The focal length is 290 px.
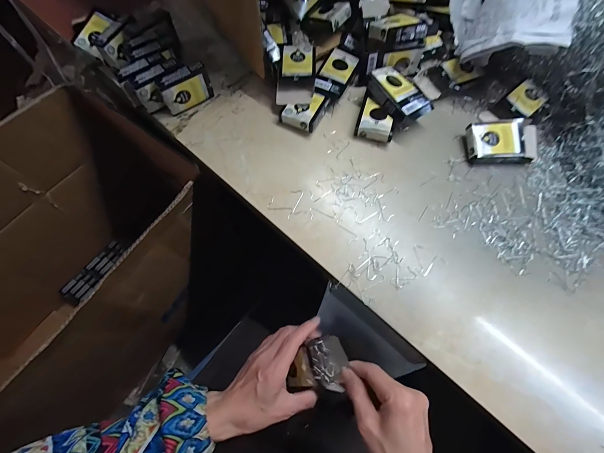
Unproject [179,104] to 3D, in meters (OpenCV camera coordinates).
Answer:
(-0.182, -0.182, 0.435)

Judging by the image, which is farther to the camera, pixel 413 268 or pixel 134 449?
pixel 413 268

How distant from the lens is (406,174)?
426 mm

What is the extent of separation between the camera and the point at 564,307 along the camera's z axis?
1.194 ft

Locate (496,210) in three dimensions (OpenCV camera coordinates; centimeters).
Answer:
(27.2, -2.2, 40.8)

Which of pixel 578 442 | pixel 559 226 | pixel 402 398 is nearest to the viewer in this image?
pixel 402 398

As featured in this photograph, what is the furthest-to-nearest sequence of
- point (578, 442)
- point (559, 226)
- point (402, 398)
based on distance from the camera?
1. point (559, 226)
2. point (578, 442)
3. point (402, 398)

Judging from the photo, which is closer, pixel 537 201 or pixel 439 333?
pixel 439 333

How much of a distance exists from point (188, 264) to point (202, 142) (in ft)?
0.87

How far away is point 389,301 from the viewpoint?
1.190ft

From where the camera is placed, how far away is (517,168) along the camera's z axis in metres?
0.43

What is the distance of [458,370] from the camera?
332 mm

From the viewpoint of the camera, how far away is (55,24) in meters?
0.59

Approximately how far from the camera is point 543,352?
1.146ft

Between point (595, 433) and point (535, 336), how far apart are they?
0.11 metres

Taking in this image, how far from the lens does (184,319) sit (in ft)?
2.42

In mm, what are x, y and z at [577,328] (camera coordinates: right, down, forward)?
(334, 124, 355)

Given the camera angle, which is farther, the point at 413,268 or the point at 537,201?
the point at 537,201

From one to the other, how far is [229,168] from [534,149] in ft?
1.45

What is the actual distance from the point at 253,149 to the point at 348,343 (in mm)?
312

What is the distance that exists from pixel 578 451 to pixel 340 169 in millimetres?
419

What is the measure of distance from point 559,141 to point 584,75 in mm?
87

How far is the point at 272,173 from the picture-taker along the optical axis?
42.1 centimetres
